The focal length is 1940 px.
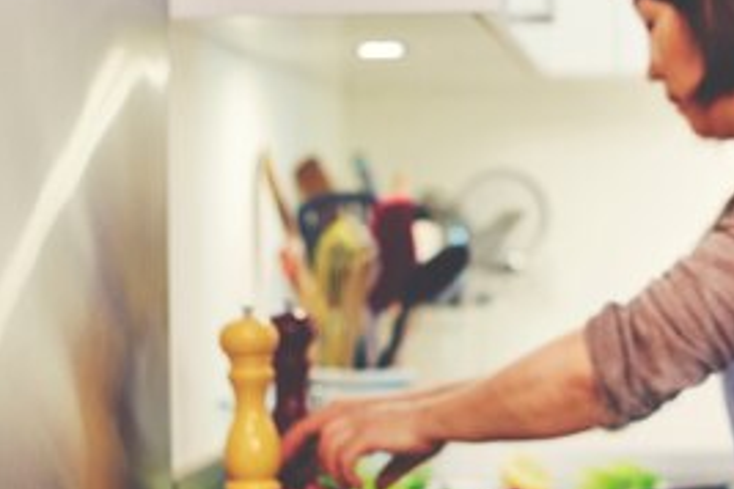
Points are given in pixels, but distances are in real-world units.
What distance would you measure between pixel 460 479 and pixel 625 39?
79cm

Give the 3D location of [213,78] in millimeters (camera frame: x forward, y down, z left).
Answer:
(2615, -222, 204)

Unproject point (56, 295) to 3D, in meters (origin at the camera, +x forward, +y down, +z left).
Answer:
(1.57, 0.04, 0.25)

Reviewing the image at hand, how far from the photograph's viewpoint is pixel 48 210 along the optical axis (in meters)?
1.56

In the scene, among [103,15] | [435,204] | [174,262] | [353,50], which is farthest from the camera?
[435,204]

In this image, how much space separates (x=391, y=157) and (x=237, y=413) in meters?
1.82

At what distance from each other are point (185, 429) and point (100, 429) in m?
0.69

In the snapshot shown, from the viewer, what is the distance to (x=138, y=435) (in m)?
1.85

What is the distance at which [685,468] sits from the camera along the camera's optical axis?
3.33m

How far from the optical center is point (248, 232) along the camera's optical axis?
2870 millimetres

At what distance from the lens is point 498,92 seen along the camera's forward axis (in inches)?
150

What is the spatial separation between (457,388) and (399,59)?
3.70ft

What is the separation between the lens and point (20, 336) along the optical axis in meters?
1.47

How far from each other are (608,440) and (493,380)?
169 centimetres

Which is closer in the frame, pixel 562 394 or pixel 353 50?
pixel 562 394

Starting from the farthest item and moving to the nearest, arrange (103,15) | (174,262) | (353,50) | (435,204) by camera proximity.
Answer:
1. (435,204)
2. (353,50)
3. (174,262)
4. (103,15)

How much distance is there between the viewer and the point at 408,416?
1978 mm

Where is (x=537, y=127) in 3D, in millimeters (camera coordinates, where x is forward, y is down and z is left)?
(3812, -230, -335)

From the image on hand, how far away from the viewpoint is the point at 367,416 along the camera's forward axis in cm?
200

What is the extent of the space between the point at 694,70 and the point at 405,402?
46 cm

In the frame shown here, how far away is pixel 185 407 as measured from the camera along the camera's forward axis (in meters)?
2.39

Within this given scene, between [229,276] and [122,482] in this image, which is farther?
[229,276]
